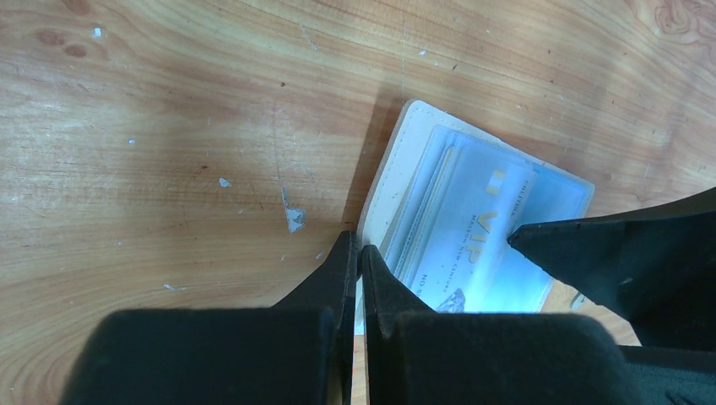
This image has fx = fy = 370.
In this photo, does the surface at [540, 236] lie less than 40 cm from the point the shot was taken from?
Yep.
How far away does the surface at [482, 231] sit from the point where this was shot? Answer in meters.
0.17
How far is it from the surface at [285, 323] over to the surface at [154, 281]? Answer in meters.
0.10
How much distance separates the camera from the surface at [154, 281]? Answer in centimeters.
12
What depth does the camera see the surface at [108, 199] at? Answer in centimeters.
11
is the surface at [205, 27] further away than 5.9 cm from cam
Yep.
